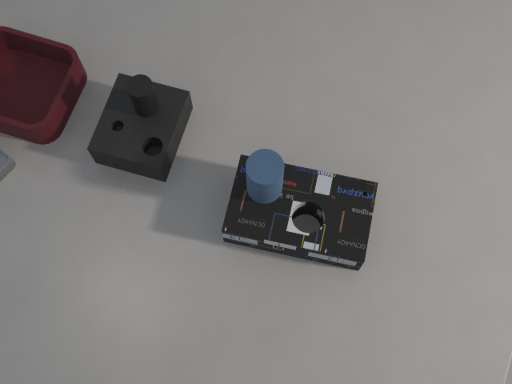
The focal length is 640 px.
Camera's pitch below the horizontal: 70°
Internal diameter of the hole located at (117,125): 1.4 cm
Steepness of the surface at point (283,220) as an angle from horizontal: 0°
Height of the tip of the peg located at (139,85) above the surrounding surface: 4.9 cm
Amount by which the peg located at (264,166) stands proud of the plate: 5.9 cm
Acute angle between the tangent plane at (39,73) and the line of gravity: 90°
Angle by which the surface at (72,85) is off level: 89°
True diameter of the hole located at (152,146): 2.4 cm
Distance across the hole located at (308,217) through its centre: 3.6 cm
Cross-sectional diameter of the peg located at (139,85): 2.8 cm
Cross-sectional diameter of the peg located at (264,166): 3.9 cm
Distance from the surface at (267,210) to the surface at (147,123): 17.4 cm
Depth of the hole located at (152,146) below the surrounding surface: 2.5 cm
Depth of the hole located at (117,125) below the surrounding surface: 1.5 cm
